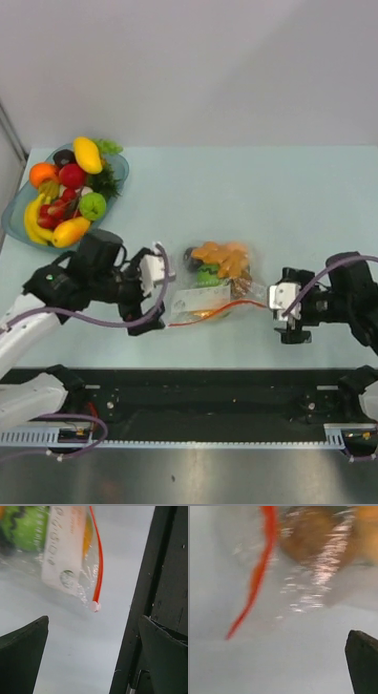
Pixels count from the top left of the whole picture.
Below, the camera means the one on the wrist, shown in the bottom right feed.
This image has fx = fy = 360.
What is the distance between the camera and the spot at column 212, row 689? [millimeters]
Roughly 295mm.
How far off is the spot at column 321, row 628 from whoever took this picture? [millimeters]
I'd estimate 343mm.
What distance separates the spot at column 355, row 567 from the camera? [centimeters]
35.5cm from the camera.
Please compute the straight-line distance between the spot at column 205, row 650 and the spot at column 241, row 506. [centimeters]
Roughly 12.5cm in a straight line.
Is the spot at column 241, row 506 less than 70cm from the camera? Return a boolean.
true
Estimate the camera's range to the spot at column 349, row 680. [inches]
The camera is 14.2in from the spot at column 349, row 680.
